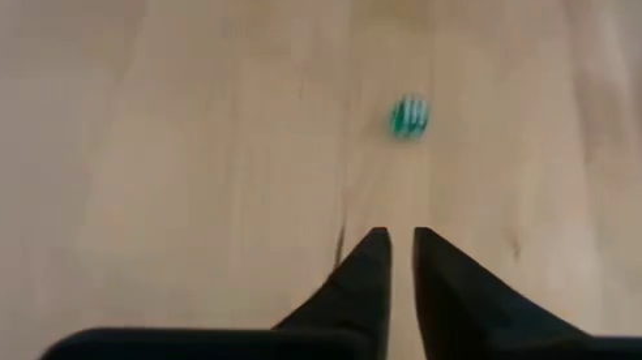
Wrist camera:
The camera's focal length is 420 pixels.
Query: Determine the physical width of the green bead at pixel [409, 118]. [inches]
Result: 0.8in
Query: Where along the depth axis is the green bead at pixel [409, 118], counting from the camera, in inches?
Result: 8.3in
